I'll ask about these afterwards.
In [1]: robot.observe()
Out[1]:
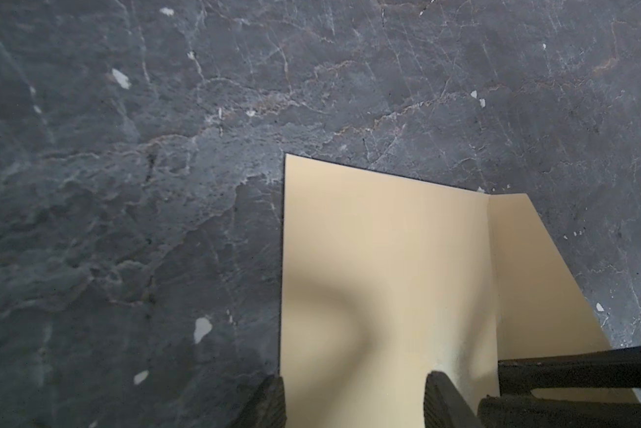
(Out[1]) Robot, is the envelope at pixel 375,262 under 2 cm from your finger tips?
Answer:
No
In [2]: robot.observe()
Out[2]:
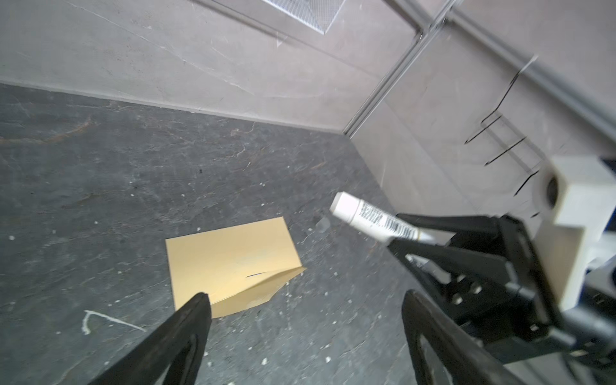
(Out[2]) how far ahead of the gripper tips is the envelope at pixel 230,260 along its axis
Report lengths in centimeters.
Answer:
22
